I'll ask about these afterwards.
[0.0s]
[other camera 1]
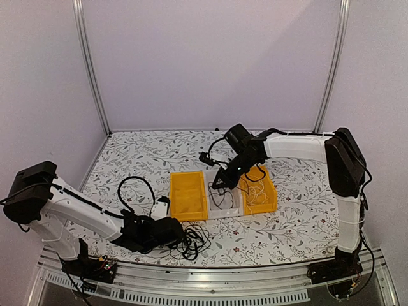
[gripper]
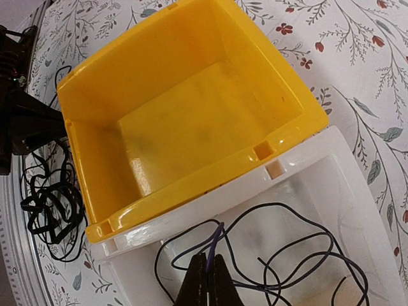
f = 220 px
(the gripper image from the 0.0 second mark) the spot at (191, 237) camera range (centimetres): 16.5
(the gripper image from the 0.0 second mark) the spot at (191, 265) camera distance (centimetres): 8.0
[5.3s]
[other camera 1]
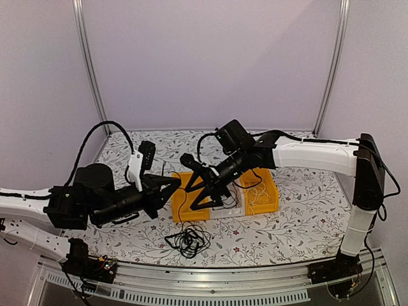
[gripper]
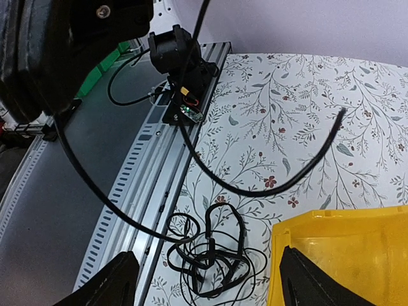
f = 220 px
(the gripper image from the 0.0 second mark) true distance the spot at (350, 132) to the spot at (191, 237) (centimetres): 15.7
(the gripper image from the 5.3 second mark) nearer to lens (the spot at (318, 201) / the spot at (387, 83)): spot at (318, 201)
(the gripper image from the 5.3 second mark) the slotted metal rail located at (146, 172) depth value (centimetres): 37.0
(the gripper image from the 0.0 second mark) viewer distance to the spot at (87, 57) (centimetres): 24.9
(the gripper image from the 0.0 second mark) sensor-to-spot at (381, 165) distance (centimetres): 13.9
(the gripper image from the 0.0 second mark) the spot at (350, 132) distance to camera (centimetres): 15.2
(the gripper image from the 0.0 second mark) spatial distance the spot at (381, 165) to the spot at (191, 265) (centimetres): 16.7
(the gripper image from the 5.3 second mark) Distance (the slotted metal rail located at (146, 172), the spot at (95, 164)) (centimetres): 13.6
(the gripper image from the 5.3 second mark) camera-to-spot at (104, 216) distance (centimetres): 33.8
